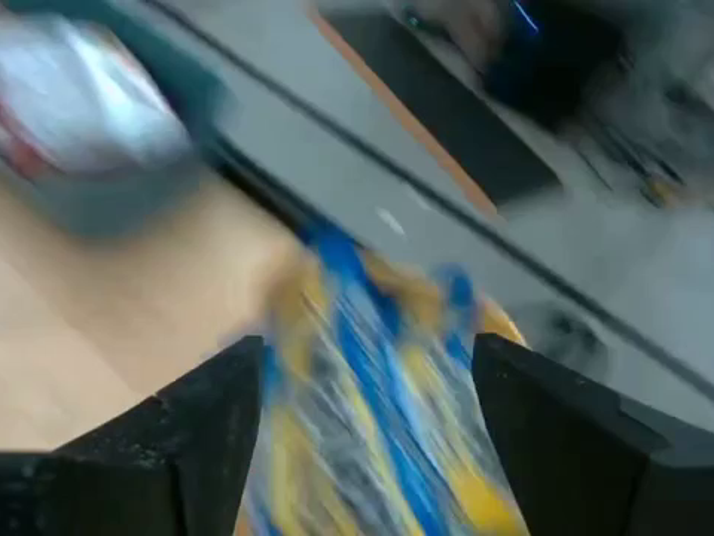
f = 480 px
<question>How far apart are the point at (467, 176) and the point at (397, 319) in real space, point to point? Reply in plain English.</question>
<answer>The vector from the point at (467, 176) to the point at (397, 319) has a length of 168.1 cm.</answer>
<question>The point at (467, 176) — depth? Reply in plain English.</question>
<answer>The picture puts the point at (467, 176) at a depth of 184.7 cm.</answer>
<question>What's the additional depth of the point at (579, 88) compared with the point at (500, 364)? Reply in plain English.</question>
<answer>Seen from the camera, the point at (579, 88) lies further off than the point at (500, 364) by about 192.3 cm.</answer>
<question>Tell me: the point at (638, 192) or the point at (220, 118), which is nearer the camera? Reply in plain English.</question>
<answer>Comparing how far the point at (638, 192) and the point at (220, 118) are from the camera, the nearer is the point at (220, 118).</answer>
